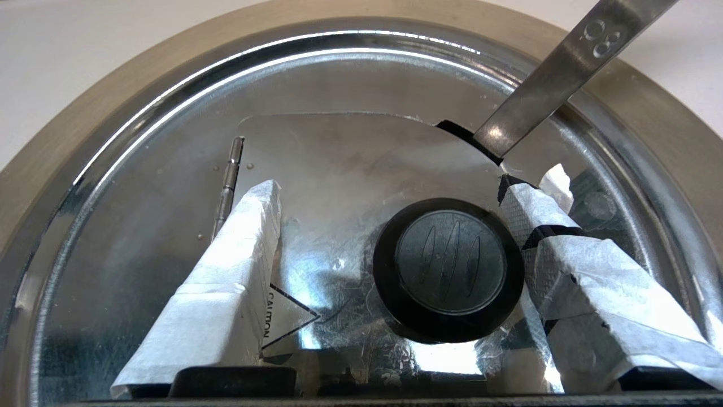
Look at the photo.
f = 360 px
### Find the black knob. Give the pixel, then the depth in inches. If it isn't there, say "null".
column 449, row 265, 4.2in

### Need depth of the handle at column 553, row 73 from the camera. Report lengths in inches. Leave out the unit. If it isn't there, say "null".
5.0

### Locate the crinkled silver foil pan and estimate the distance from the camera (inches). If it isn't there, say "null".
null

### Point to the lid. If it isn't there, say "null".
column 350, row 153

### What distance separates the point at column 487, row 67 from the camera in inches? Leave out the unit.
6.4

